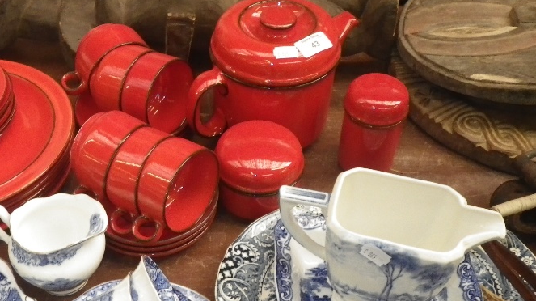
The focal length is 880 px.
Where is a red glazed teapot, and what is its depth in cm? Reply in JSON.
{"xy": [272, 65], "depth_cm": 88.7}
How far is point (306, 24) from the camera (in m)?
0.909
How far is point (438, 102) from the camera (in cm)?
98.1
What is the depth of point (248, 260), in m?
0.857
